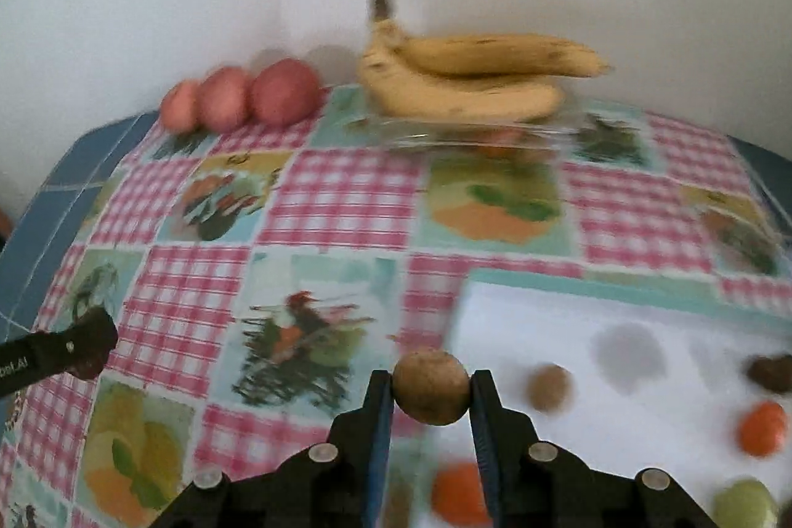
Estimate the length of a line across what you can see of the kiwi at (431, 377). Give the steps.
True size ≈ 2.4 cm
Endpoints: (431, 349), (431, 425)
Apparent size = 425 - 349 = 76 px
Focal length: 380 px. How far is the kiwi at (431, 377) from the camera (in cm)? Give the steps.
Depth = focal length * true size / apparent size = 380 * 2.4 / 76 = 12.0 cm
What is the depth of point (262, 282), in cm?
25.6
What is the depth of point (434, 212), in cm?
27.8
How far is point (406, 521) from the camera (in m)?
0.175
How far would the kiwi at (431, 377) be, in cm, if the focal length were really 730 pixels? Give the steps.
Depth = focal length * true size / apparent size = 730 * 2.4 / 76 = 23.1 cm
